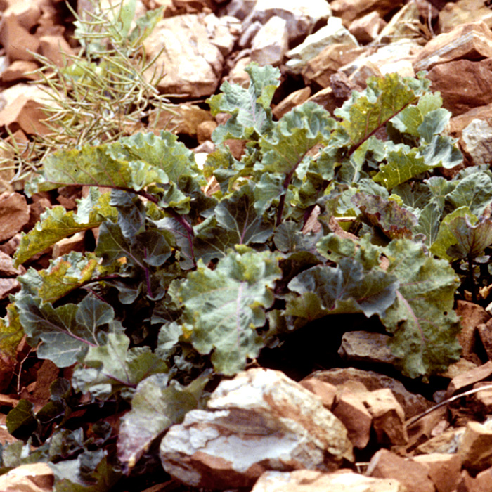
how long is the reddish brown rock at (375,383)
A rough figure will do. Estimated 14 cm.
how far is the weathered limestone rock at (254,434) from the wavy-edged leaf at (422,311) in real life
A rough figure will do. About 27 cm.
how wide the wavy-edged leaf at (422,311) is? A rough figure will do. 9 cm or so.
